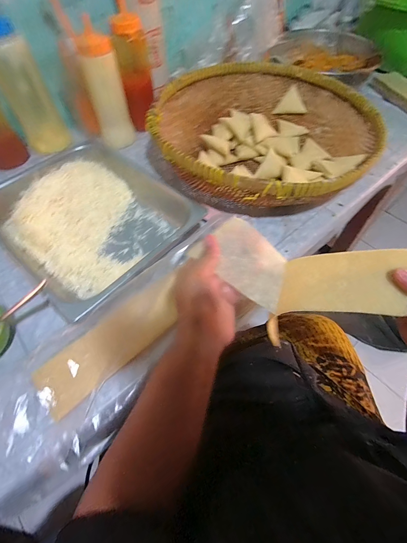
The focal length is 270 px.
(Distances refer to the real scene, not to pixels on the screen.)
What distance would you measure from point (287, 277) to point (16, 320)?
387 mm

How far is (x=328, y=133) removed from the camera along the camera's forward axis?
0.605 meters

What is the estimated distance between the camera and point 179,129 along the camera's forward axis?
0.587 meters

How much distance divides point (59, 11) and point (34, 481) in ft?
2.416

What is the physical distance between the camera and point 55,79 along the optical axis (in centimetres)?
58.8

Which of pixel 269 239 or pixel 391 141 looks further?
pixel 391 141

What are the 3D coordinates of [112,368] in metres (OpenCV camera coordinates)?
(-0.119, 0.127, 0.347)

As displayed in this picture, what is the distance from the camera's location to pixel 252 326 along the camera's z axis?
44.4 centimetres

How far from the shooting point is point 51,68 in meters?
0.573

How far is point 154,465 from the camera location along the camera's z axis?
0.811ft

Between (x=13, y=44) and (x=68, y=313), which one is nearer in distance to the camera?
(x=68, y=313)

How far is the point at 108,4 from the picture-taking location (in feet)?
1.844

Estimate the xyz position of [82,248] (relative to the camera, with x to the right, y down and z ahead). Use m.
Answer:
(-0.201, -0.038, 0.441)

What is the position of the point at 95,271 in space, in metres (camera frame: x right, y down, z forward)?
(-0.173, 0.000, 0.429)

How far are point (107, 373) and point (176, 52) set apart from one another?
2.707 ft

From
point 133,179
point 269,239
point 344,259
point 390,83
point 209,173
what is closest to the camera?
point 344,259

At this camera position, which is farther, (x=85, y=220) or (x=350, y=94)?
(x=350, y=94)

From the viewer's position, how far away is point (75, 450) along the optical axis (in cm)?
30.4

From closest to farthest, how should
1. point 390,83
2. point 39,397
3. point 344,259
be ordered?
point 344,259, point 39,397, point 390,83

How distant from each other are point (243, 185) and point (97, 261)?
10.50 inches

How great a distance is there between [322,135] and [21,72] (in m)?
0.628

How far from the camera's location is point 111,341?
35.3 centimetres

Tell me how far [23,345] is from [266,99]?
728 mm
